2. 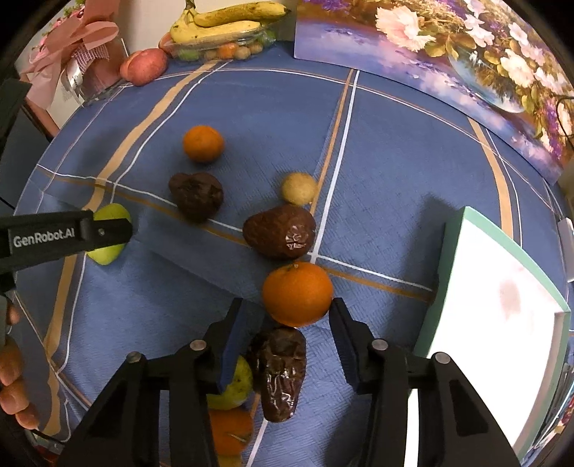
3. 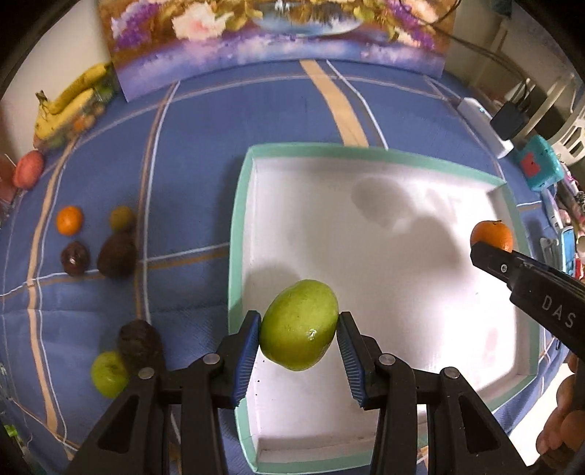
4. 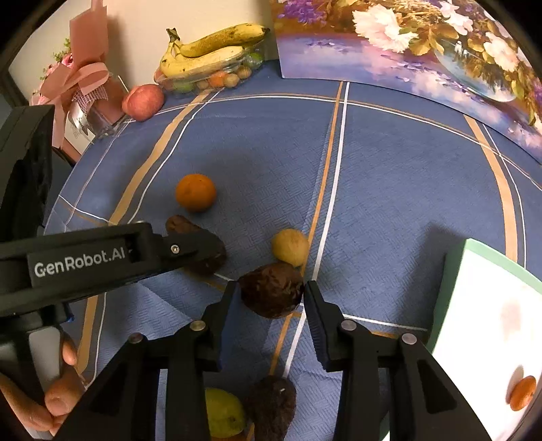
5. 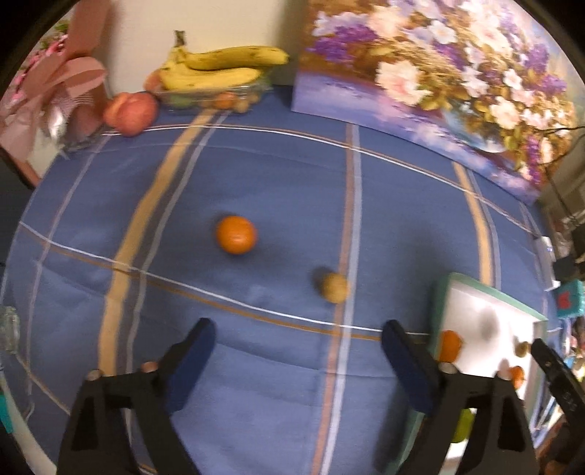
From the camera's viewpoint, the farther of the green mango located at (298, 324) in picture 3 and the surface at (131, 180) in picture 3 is the surface at (131, 180) in picture 3.
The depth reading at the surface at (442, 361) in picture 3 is 13.8 centimetres.
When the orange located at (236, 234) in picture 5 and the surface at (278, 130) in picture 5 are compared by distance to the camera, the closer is the orange located at (236, 234) in picture 5.
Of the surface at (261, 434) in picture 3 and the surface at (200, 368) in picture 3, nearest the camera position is the surface at (200, 368) in picture 3.
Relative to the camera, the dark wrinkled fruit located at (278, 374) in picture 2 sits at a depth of 9.4 centimetres.
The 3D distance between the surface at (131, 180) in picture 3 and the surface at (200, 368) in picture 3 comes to 20.9 centimetres.
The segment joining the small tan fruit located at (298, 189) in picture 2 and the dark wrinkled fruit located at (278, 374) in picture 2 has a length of 10.9 centimetres.
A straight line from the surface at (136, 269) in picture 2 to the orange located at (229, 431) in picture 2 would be 13.1 centimetres long.
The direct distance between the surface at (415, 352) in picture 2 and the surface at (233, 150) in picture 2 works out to 20.9 centimetres.
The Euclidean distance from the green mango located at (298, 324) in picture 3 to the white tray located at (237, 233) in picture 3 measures 7.0 centimetres.
